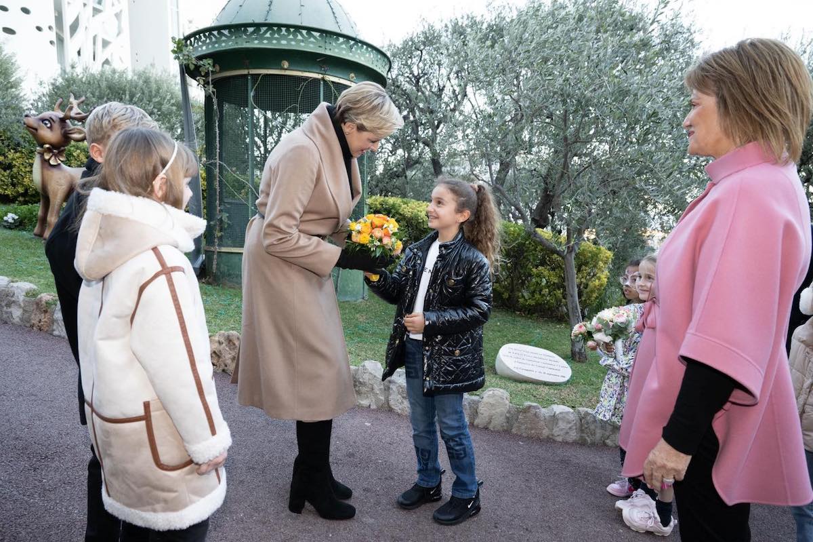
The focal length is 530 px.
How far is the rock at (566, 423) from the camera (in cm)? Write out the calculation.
Edge pixels: (563, 405), (563, 442)
Physical size ≈ 31.5 cm
Size in the image = 442 - 405 = 37 px
Depth = focal length * physical size / size in the image = 530 * 31.5 / 37 = 451.2 cm
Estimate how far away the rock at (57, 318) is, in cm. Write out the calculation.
Edge pixels: (55, 304), (59, 337)
Physical size ≈ 36.9 cm
Size in the image = sqrt((59 - 55)^2 + (337 - 304)^2) = 33 px
Depth = focal length * physical size / size in the image = 530 * 36.9 / 33 = 592.6 cm
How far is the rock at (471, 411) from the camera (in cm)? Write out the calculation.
Edge pixels: (477, 395), (470, 425)
Physical size ≈ 26.7 cm
Size in the image = sqrt((477 - 470)^2 + (425 - 395)^2) = 31 px
Depth = focal length * physical size / size in the image = 530 * 26.7 / 31 = 456.5 cm
